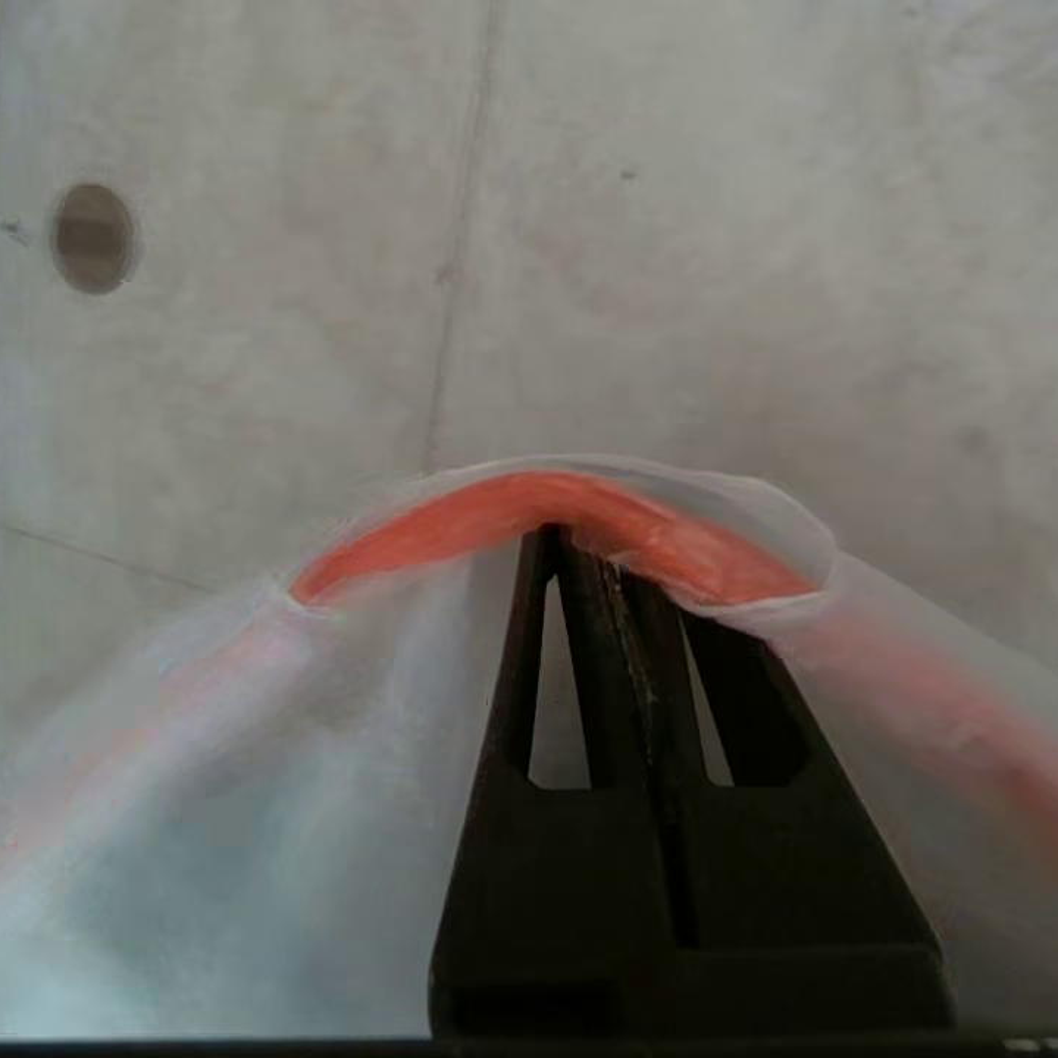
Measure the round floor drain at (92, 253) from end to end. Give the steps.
Physical size ≈ 6.0 cm
Opposite edges: (92, 184), (92, 293)
Size in the image = 293 - 184 = 109 px
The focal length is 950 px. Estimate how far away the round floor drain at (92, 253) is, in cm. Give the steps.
Distance = focal length * physical size / size in the image = 950 * 6.0 / 109 = 52.3 cm
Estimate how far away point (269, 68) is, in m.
0.486
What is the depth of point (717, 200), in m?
0.417
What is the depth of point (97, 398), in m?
0.554
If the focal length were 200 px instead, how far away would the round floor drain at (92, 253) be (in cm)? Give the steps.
Distance = focal length * physical size / size in the image = 200 * 6.0 / 109 = 11.0 cm
